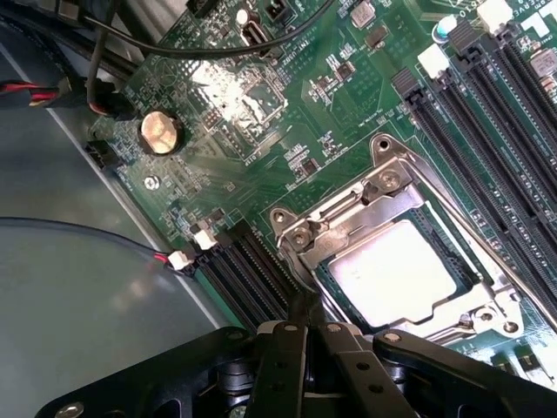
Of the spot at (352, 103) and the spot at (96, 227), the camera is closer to the spot at (352, 103).
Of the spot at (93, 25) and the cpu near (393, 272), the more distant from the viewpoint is the cpu near (393, 272).
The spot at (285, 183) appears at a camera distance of 15.8 cm.
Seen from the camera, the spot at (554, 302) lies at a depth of 13.6 cm.
